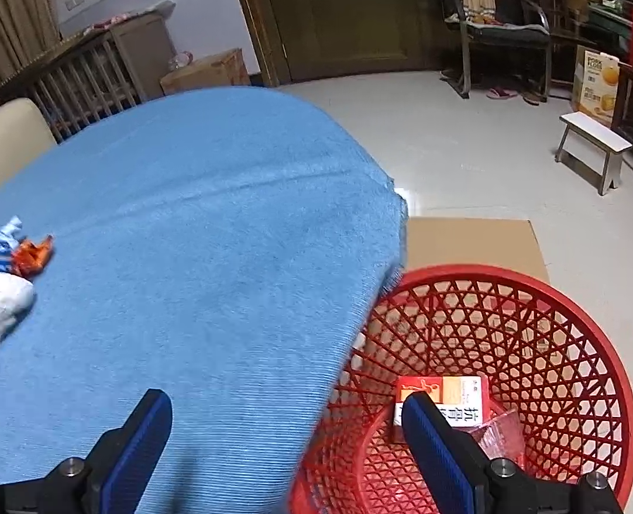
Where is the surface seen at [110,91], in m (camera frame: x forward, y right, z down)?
(1.723, -1.183, -1.028)

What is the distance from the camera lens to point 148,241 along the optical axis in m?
0.27

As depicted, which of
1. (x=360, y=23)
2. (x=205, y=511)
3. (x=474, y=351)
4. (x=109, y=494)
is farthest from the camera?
(x=360, y=23)

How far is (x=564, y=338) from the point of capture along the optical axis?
0.23 metres

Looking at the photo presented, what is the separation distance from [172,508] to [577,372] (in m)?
0.28

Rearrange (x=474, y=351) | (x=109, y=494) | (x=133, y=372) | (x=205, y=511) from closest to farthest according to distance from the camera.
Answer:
(x=109, y=494)
(x=205, y=511)
(x=133, y=372)
(x=474, y=351)

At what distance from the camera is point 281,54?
2261mm

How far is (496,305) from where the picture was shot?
0.26 m

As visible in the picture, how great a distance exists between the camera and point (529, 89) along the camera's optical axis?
6.126 feet

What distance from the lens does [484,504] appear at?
0.192 feet

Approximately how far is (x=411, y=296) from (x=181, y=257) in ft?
0.56

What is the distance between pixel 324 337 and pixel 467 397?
168 millimetres

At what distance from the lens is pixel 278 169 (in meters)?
0.30

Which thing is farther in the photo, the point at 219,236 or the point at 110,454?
the point at 219,236

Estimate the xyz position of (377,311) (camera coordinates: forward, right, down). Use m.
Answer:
(0.256, 0.044, 0.039)

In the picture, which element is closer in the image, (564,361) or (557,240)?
(564,361)

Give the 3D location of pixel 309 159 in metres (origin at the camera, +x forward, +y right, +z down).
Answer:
(0.307, -0.005, -0.085)

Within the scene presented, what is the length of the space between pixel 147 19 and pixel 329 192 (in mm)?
2361

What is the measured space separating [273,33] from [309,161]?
236.7 centimetres

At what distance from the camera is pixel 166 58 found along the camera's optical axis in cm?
202.1

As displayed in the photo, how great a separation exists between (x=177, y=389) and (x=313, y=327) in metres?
0.08

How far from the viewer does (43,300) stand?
24.5 centimetres

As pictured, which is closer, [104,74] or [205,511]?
[205,511]
